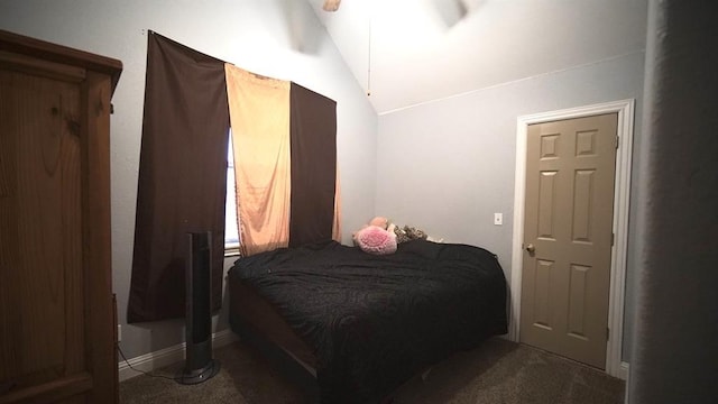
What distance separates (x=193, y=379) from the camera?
1830mm

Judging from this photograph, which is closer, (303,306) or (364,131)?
(303,306)

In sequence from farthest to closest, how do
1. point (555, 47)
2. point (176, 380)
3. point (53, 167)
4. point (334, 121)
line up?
point (334, 121), point (555, 47), point (176, 380), point (53, 167)

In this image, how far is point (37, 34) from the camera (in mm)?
1559

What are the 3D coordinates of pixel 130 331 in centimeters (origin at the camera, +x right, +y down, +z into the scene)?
(-158, 90, 189)

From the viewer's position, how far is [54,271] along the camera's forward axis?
667 millimetres

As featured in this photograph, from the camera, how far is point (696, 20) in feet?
1.00

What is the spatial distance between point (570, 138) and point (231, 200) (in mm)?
2889

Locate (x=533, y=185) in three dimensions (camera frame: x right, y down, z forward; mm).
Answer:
(1535, -143, 2402)

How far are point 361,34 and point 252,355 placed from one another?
3.16 m

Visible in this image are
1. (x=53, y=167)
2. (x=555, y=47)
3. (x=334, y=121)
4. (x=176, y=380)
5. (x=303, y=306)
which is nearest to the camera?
(x=53, y=167)

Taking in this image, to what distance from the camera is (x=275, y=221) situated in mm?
2574

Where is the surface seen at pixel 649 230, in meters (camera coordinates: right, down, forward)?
(0.35, 0.04, 0.33)

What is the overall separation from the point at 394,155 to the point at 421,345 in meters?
2.30

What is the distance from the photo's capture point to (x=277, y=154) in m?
2.56

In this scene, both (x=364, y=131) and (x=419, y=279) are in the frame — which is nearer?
(x=419, y=279)

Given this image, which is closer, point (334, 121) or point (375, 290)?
point (375, 290)

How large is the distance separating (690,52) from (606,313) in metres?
2.55

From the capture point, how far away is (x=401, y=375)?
59.4 inches

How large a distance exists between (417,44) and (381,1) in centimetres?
50

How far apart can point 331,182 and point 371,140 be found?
922mm

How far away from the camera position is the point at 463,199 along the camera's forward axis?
2812 millimetres

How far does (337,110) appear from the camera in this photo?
3145 millimetres
